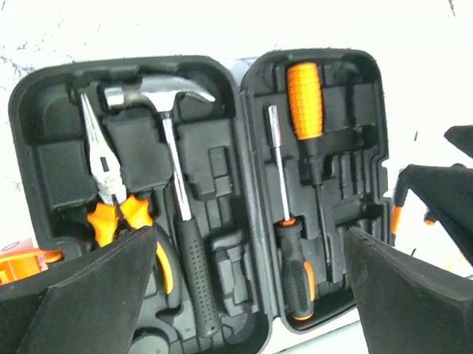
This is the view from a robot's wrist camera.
What's the approach-axis offset to the hammer from the fingertips? A rough figure will do. Answer in a sentence. The along-axis distance from the fingertips to the hammer works out to 4 inches.
Which direction and how far sideways to align the fingertips with the orange-handled screwdriver at 304,89? A rough figure will do. Answer in a sentence. The lateral offset of the orange-handled screwdriver at 304,89 from the gripper fingertips is 2 inches right.
How far should you strafe to line up with the orange-handled pliers at 105,166? A rough figure will do. Answer in a sentence. Measured sideways from the fingers, the position of the orange-handled pliers at 105,166 is 4 inches left.
What's the approach-axis offset to the black-and-orange screwdriver at 297,270 from the fingertips? A rough figure will do. Answer in a sentence. Counting only the direction the gripper points, the black-and-orange screwdriver at 297,270 is ahead of the jaw tips by 2 inches.
Are the gripper and the hammer aligned to within 1 inch? Write 1 for yes and 0 for no. 0
Please say if the black-and-orange screwdriver at 297,270 is on the left or right of the tool. Answer in a sentence. From the hand's current position, the black-and-orange screwdriver at 297,270 is to the right.
What's the distance from my viewpoint to the tool case at 223,134? A rough figure will do. Answer in a sentence. In camera coordinates, the tool case at 223,134 has a depth of 9 inches.
Hey, is the hand aimed at the tool case at 223,134 to within about 0.8 inches? Write 1 for yes and 0 for no. 0
